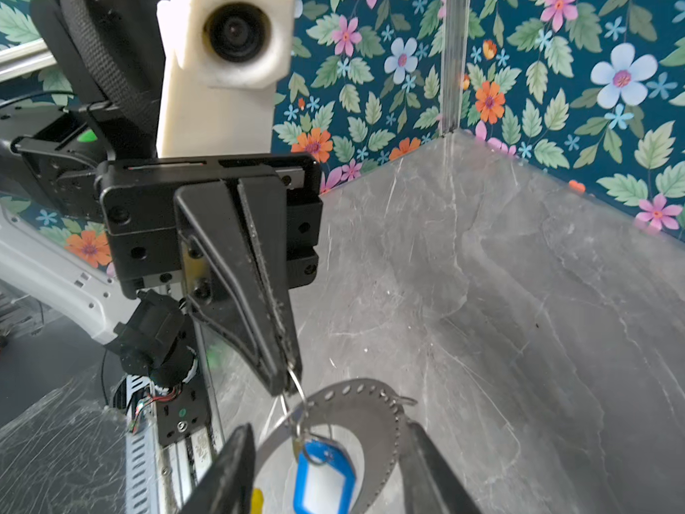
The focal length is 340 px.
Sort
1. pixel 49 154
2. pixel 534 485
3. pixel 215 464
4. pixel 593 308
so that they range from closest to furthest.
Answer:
pixel 215 464
pixel 49 154
pixel 534 485
pixel 593 308

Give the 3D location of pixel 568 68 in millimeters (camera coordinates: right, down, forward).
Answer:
(393, -310, 603)

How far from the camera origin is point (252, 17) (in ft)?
0.338

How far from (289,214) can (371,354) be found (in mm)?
359

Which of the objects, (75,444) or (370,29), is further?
(370,29)

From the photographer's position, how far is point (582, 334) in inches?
18.47

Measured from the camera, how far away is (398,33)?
0.723 meters

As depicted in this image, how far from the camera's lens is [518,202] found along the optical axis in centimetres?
65.2

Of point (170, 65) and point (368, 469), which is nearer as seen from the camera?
point (368, 469)

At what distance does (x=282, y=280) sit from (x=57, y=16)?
17.5 centimetres

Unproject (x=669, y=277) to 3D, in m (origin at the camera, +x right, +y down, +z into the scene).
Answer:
(0.464, 0.027, 0.505)

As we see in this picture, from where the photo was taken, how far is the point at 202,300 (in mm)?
146

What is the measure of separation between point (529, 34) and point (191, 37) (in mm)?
742

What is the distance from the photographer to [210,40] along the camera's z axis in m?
0.102

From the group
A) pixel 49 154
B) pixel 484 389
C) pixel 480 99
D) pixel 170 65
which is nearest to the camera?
pixel 170 65

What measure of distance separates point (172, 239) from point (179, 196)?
0.028 metres

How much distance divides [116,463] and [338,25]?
78.0 centimetres

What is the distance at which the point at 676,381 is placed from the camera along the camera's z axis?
41.5cm

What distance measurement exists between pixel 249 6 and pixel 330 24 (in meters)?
0.655

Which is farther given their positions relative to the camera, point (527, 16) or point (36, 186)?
point (527, 16)

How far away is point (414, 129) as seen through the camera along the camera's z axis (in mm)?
891

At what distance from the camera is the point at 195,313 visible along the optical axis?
151 mm

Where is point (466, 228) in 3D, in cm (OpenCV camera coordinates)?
(22.5, -4.8, 62.8)
